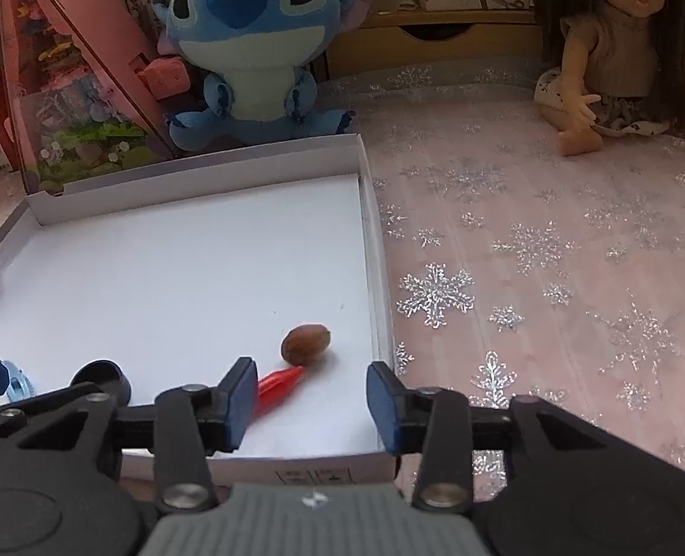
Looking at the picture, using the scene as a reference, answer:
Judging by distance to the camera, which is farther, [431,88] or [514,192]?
[431,88]

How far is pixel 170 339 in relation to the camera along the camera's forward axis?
22.5cm

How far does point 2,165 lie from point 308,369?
1.710 feet

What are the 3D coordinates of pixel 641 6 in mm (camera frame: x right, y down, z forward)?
(258, -223, 255)

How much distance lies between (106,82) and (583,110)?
391mm

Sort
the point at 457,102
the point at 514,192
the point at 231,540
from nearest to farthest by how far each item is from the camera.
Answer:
the point at 231,540 < the point at 514,192 < the point at 457,102

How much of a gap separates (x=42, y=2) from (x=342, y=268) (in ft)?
1.08

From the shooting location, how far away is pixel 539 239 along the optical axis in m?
0.25

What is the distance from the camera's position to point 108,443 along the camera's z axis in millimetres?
72

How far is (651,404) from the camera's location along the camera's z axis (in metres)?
0.16

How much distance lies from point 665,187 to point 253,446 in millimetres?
335

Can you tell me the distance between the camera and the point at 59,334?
0.23 meters

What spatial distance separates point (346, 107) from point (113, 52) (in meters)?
0.23

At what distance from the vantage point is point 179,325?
231mm

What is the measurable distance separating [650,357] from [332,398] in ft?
0.53

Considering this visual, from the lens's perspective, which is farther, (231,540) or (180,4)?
(180,4)

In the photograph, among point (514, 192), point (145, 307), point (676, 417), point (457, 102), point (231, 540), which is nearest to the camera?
point (231, 540)

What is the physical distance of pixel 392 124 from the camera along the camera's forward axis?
373 millimetres

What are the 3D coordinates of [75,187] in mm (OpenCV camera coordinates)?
(-222, -75, 316)

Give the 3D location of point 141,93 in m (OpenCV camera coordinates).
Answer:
(-0.178, -0.164, 0.341)

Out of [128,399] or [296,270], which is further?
[296,270]

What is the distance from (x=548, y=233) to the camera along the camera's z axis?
25.4cm

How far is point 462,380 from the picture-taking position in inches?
7.58
